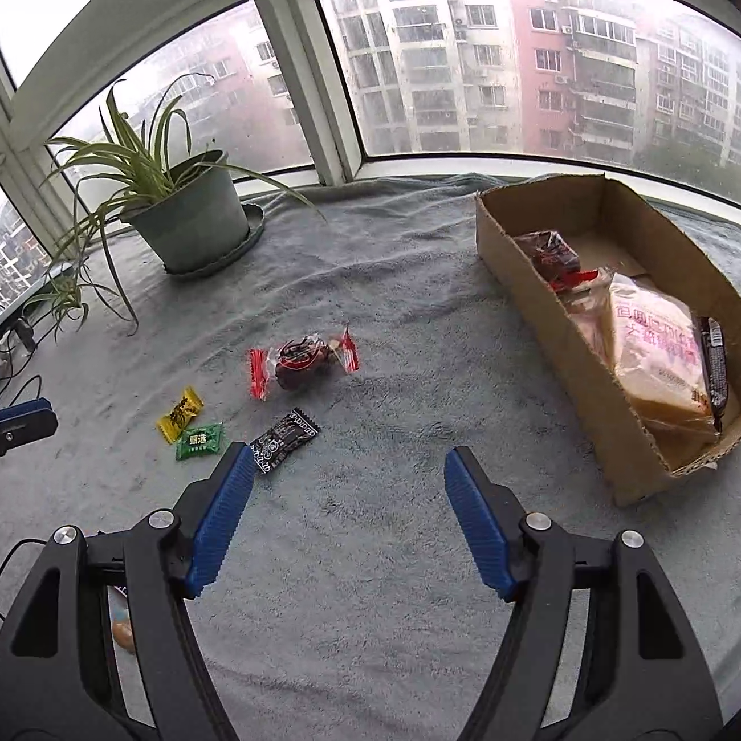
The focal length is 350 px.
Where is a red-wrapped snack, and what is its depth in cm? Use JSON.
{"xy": [292, 363], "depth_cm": 23.7}
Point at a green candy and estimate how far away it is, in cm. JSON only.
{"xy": [196, 441], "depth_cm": 24.8}
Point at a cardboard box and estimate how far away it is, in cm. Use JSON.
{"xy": [605, 222], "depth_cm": 26.6}
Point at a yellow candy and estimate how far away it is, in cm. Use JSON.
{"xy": [190, 404], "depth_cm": 26.7}
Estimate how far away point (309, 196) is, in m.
0.426
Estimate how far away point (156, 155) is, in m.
0.306
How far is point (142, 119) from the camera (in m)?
0.419
